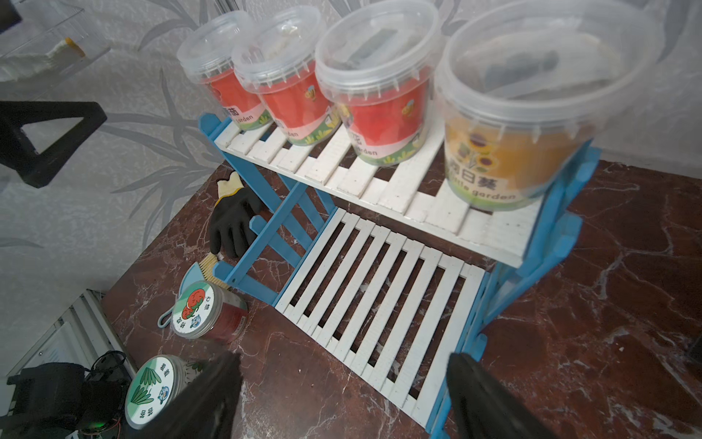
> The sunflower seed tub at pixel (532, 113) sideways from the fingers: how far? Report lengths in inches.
2.4 inches to the right
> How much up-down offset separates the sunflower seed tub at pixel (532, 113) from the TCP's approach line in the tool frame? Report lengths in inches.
3.2 inches up
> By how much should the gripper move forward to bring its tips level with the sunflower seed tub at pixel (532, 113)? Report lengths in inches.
Roughly 1.0 inches
